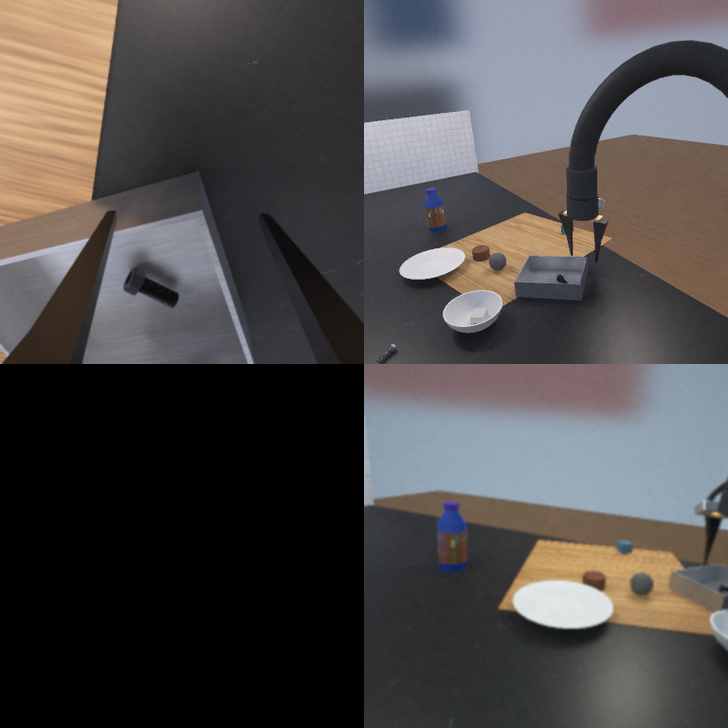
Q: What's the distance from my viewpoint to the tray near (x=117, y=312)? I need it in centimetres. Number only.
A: 19.3
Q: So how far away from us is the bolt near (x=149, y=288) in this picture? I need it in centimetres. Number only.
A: 16.6
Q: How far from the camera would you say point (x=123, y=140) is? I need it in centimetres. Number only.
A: 14.0
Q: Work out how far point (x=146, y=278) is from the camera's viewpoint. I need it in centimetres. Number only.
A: 16.9
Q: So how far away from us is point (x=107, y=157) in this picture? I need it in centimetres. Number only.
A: 14.4
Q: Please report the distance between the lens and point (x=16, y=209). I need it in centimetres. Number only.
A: 15.8
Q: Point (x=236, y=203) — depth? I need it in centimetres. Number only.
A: 15.6
